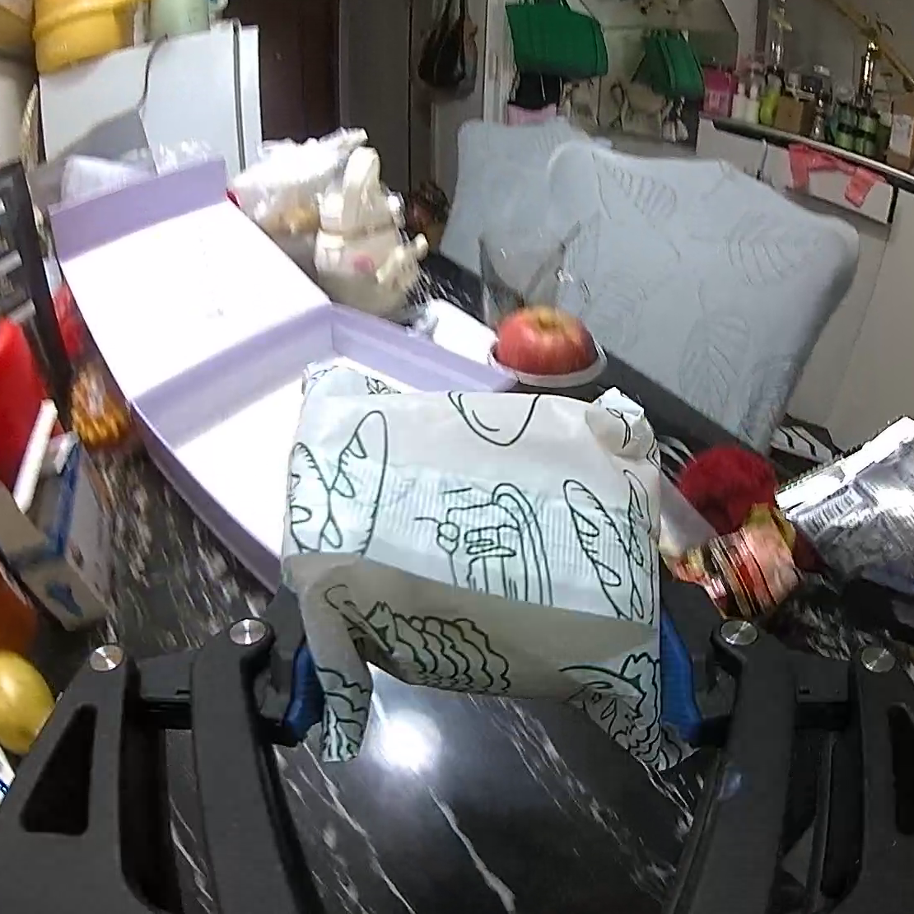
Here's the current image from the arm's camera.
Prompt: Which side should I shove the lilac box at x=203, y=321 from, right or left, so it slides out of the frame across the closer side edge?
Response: right

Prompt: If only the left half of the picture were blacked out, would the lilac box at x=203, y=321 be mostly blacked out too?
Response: yes

